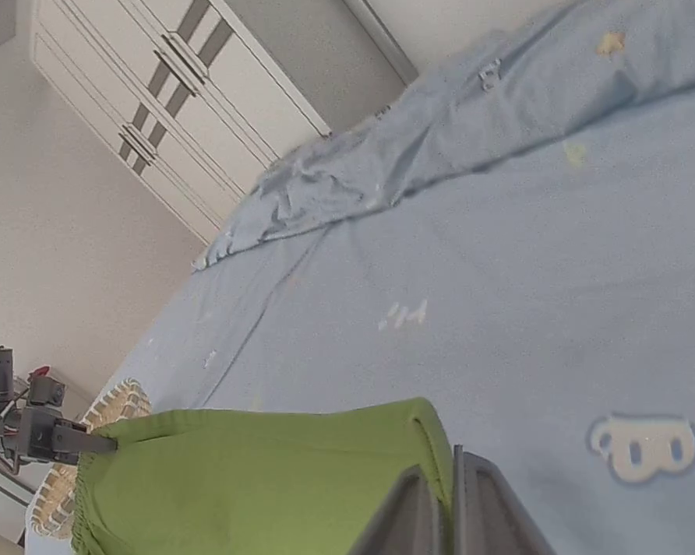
| the surface at <495, 440> distance from viewpoint | 8.2 inches |
| depth at the surface at <149, 304> | 101.9 inches |
| the surface at <550, 370> depth from viewpoint | 8.4 inches |
